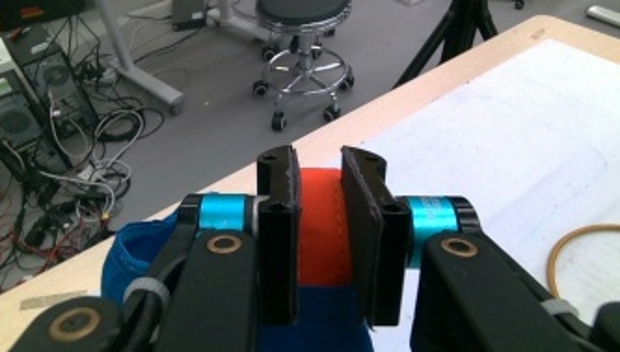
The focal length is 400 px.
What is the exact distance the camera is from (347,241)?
10.0cm

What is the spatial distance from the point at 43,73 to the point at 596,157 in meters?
1.506

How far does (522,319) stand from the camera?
5.7cm

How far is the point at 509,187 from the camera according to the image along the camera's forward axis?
46.0 centimetres

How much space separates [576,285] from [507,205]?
9.6 centimetres

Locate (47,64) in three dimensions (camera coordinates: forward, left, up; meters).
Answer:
(1.283, 0.894, 0.381)

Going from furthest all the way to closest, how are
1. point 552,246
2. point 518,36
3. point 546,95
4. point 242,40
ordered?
point 242,40 > point 518,36 > point 546,95 > point 552,246

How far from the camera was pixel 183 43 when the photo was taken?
6.370ft

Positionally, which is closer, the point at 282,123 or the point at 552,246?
the point at 552,246

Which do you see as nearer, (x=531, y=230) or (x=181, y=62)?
(x=531, y=230)

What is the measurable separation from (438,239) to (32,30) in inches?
70.19

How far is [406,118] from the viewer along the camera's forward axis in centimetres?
54.4

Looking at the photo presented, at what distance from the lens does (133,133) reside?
4.889ft

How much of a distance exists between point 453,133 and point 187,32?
1.839 m

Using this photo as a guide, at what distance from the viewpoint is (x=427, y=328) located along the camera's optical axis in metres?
0.074

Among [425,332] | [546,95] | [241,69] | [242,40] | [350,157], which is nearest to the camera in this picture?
[425,332]

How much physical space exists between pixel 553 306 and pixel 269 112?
1527mm

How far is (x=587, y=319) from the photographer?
36.0 cm

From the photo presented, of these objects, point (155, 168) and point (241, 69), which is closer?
point (155, 168)

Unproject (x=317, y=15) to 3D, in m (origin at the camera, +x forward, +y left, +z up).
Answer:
(1.227, -0.021, 0.494)

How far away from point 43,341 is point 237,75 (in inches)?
69.84

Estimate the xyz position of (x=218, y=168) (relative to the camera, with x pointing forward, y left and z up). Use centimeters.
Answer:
(136.6, 31.5, 2.7)

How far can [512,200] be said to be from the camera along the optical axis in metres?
0.448
